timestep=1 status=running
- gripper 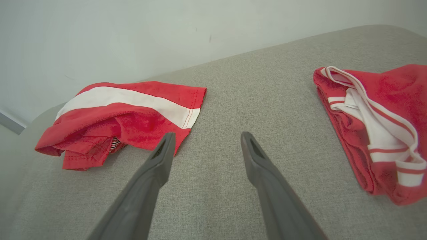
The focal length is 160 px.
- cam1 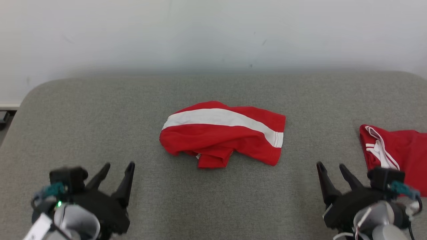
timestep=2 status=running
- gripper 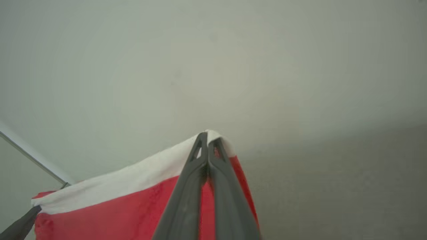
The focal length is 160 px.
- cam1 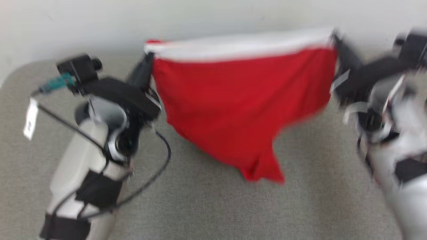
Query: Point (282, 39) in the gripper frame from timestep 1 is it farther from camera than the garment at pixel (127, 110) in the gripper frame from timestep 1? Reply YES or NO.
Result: YES
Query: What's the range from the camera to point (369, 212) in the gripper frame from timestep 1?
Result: 139 millimeters
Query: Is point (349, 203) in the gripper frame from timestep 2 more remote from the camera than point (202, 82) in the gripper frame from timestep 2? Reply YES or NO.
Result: NO
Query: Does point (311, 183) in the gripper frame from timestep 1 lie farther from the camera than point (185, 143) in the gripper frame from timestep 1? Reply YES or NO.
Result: NO
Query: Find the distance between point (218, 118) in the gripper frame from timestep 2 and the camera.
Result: 468 millimeters
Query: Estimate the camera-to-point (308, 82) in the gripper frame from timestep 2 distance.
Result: 398 millimeters
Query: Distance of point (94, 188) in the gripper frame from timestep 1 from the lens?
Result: 225 millimeters
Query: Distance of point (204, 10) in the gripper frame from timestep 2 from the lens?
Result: 358 millimeters
